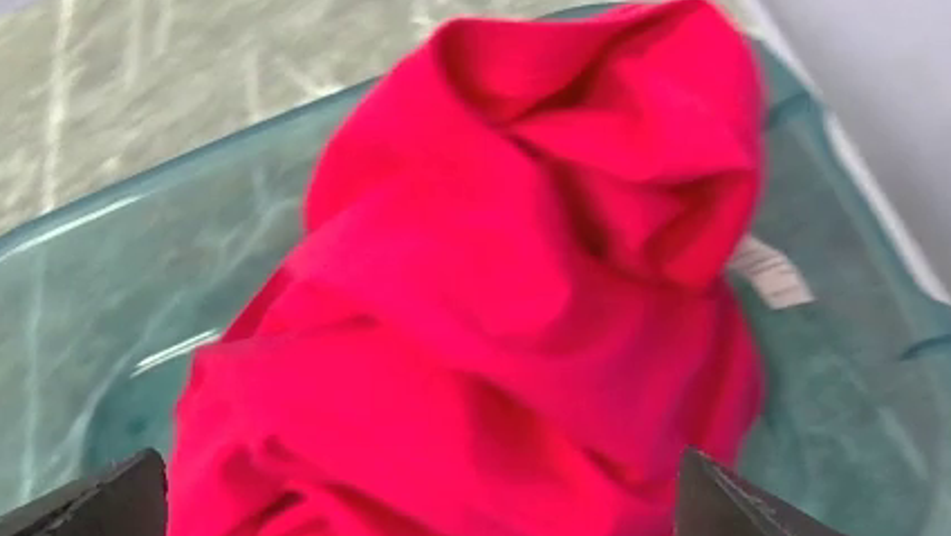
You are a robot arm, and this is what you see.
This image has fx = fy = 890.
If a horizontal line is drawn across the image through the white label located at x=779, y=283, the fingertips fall below it.
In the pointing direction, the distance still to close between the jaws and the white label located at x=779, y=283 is 16.3cm.
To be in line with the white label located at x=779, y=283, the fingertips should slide 13.3cm right.
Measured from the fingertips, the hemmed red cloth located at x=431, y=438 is 13.6cm away.
